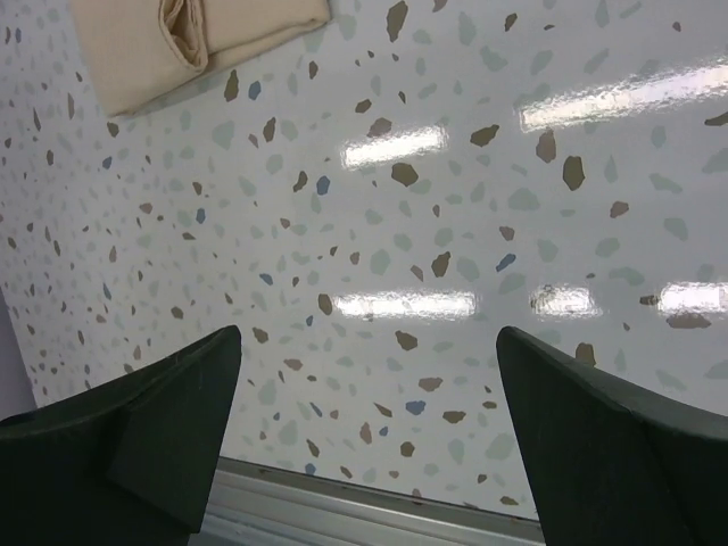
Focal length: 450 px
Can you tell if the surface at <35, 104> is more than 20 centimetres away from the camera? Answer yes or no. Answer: Yes.
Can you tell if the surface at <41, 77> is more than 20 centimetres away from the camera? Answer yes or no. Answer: Yes.
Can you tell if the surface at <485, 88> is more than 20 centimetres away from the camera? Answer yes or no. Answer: Yes.
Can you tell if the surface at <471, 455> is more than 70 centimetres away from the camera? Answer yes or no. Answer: No.
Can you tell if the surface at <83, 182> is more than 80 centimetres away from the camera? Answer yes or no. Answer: No.
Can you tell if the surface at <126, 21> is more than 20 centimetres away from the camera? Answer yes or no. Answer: Yes.
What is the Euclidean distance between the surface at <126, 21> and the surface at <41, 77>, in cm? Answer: ~21.1 centimetres.
